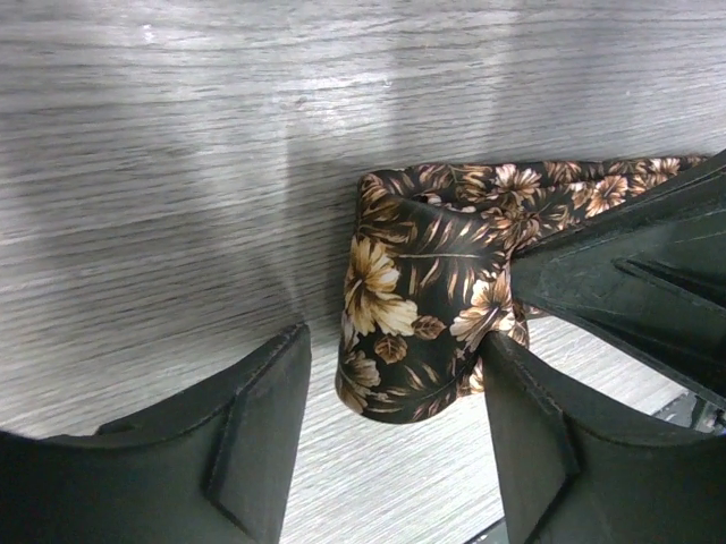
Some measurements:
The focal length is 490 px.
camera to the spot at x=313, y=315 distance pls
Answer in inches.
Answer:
6.0 in.
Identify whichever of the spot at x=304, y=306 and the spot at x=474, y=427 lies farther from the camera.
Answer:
The spot at x=474, y=427.
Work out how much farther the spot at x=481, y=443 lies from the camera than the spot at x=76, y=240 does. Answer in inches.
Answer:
5.3 in.
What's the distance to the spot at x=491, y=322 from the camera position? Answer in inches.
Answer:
5.0 in.
